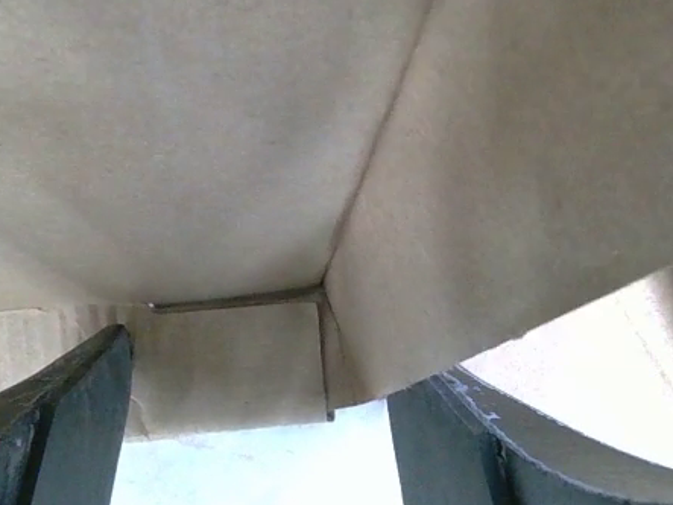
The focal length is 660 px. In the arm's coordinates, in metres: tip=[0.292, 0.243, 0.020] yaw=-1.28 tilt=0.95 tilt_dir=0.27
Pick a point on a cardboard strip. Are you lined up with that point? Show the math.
Cardboard strip: at (230, 361)
Where the gripper would land, going straight down: (254, 337)
Gap right in the image ≈ -0.005 m
Gap up in the image ≈ -0.006 m
Image right, in the arm's axes = (cos(yaw), sin(yaw)) = (cos(-1.28), sin(-1.28)) = (0.287, -0.958)
Image up, in the arm's axes = (-sin(yaw), cos(yaw)) = (0.958, 0.287)
Move = gap right × image right + gap up × image up = -0.005 × (0.287, -0.958) + (-0.006) × (0.958, 0.287) = (-0.007, 0.003) m
New position = tip + move = (0.292, 0.243) + (-0.007, 0.003) = (0.285, 0.246) m
Length of the move = √((-0.007)² + 0.003²) = 0.008 m
Lined up (within 0.02 m)? 0.008 < 0.02, so yes
